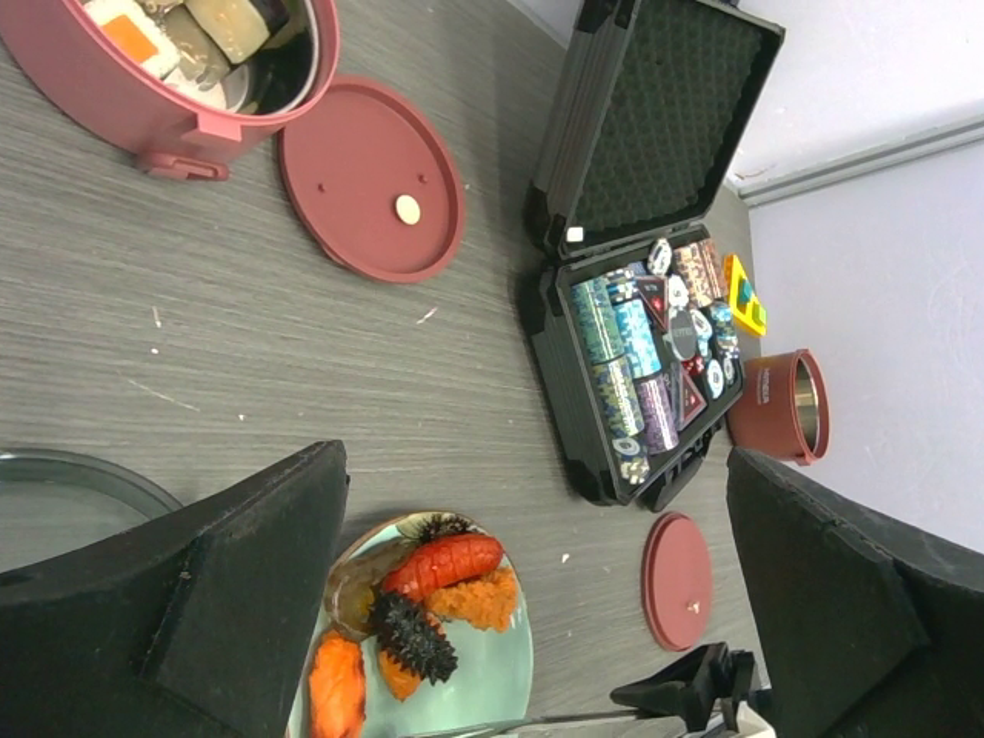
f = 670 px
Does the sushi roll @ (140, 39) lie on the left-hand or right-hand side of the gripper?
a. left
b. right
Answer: a
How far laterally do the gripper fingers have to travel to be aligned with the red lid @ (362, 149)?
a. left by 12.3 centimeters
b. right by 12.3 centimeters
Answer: a
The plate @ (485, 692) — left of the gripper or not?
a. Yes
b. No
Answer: a
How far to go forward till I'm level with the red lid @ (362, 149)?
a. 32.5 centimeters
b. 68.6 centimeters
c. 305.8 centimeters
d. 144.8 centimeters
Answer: a
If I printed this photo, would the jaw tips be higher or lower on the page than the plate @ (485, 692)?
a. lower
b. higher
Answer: b
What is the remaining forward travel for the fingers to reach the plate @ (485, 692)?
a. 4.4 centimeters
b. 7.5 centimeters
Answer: a
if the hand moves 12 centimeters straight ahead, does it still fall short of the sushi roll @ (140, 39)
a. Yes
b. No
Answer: a
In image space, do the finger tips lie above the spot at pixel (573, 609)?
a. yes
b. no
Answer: a
